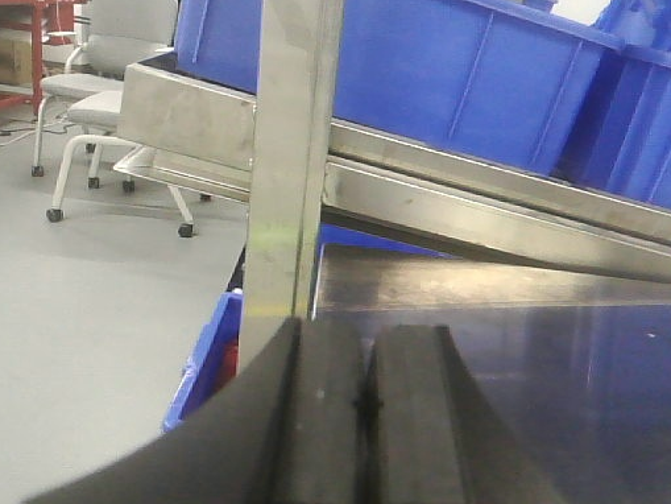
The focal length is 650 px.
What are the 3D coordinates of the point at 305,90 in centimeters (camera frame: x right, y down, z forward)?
(-3.0, -15.8, 63.0)

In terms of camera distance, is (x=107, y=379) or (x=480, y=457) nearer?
(x=480, y=457)

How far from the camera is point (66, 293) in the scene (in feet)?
8.438

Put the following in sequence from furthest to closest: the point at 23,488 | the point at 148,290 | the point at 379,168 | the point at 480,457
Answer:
the point at 148,290, the point at 23,488, the point at 379,168, the point at 480,457

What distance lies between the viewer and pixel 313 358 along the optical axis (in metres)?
0.103

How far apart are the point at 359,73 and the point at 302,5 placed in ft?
0.312

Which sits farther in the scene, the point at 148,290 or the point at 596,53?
the point at 148,290

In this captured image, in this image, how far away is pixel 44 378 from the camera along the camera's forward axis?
211.2 cm

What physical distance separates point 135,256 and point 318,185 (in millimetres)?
2445

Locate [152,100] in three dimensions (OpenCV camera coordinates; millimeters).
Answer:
(-158, -130, 560)

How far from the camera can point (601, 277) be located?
616mm

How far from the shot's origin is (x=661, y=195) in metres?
0.652

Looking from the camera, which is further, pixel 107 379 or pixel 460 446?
pixel 107 379

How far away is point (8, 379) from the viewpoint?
2.088 metres

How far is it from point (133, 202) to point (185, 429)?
3.602m

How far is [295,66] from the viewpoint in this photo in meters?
0.620

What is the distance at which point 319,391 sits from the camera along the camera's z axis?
0.311ft

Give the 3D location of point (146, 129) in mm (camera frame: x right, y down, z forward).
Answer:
(-162, -105, 558)

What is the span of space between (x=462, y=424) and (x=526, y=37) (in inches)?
26.05

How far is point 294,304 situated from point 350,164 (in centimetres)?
16.3

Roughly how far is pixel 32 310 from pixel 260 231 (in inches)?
81.58

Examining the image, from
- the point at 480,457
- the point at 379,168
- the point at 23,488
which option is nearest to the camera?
the point at 480,457

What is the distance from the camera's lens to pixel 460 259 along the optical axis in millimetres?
673
